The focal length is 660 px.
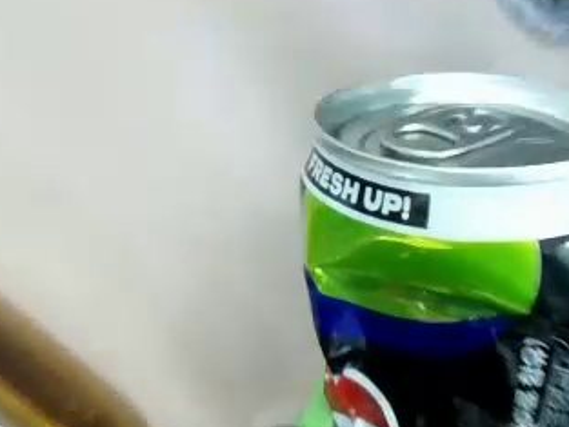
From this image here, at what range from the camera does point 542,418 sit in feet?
0.324

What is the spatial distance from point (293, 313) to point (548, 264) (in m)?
0.135

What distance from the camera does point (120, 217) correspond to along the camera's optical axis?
0.221 metres

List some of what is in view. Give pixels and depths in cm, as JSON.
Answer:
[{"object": "black-and-silver can", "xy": [468, 268], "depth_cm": 9.6}]

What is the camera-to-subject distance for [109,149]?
0.215 m

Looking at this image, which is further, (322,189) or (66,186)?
(66,186)

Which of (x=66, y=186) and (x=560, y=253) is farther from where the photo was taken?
(x=66, y=186)

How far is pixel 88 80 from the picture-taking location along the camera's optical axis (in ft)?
0.689

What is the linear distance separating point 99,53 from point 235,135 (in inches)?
2.10

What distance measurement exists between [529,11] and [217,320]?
0.143 meters

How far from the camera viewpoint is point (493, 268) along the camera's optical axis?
94 mm

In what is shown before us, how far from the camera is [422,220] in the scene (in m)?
0.097

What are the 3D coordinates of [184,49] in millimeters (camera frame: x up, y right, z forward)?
(51, -32, 203)

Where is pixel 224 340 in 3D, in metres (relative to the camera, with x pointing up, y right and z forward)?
(-0.044, -0.021, 0.227)

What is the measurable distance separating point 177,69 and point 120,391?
4.76 inches

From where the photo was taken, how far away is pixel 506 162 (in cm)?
9.3

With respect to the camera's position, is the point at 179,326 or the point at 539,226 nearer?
the point at 539,226

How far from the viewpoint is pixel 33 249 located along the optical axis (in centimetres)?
22.9
